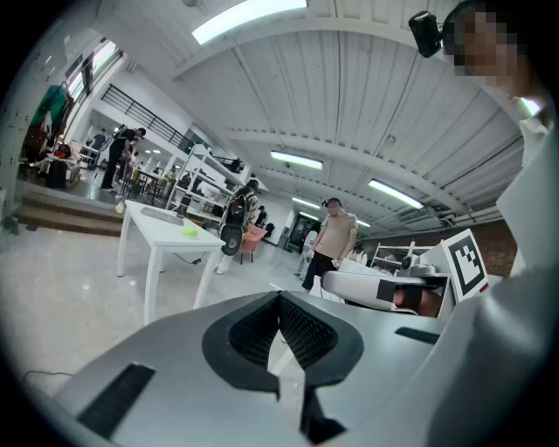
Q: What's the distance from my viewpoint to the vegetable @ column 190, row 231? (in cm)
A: roughly 79.3 cm
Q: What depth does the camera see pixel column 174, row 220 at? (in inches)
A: roughly 37.0 in
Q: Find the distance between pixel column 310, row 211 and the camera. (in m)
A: roughly 5.978 m
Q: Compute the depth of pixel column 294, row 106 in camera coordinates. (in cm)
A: roughly 165.6 cm
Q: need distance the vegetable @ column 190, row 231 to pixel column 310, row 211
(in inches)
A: roughly 221.3 in
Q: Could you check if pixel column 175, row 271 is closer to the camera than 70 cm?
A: no
